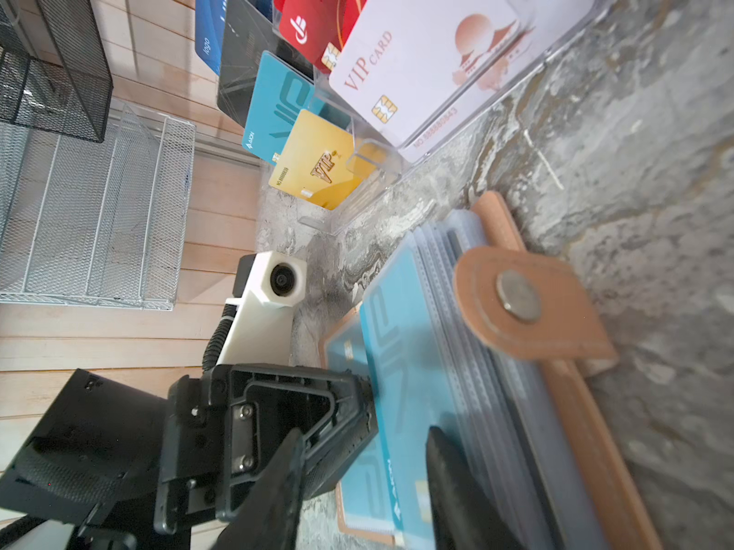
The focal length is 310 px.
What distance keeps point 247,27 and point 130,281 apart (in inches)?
21.07

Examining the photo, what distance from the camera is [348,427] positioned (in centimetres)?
12.8

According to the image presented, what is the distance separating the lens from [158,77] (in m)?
0.549

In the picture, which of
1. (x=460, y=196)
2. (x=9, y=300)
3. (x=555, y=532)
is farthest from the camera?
(x=9, y=300)

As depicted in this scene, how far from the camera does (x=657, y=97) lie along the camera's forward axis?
2.93 inches

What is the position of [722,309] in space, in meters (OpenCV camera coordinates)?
(0.072, 0.006, 0.063)

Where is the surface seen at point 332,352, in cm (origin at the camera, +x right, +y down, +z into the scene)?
(-2.2, 4.5, 19.3)

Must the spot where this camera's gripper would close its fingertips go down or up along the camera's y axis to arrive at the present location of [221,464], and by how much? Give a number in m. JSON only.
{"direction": "down", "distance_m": 0.036}

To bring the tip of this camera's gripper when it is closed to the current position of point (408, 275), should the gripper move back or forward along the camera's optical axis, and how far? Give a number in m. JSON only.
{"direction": "forward", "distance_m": 0.021}

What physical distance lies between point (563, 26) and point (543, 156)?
1.37 inches

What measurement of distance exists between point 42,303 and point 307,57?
0.633 m

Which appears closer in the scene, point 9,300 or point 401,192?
point 401,192

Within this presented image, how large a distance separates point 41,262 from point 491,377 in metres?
0.678

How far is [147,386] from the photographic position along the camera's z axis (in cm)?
58.3

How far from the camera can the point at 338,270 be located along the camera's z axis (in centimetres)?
24.0

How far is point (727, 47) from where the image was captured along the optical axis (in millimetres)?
65

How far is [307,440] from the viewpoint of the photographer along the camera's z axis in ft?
0.430

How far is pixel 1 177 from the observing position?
1.652ft

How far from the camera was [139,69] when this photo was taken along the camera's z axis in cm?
53.6

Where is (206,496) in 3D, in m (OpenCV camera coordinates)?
(-0.075, 0.098, 0.146)

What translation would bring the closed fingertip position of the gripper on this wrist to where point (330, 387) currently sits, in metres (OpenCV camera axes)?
(-0.015, -0.002, 0.042)

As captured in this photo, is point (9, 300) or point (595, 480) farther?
point (9, 300)

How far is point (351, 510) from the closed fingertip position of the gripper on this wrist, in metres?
0.079

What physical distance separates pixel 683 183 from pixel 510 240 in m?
0.041

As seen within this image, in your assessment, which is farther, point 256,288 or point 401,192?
point 256,288

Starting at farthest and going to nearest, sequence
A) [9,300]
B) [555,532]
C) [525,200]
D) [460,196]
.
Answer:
[9,300], [460,196], [525,200], [555,532]

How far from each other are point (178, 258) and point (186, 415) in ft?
1.621
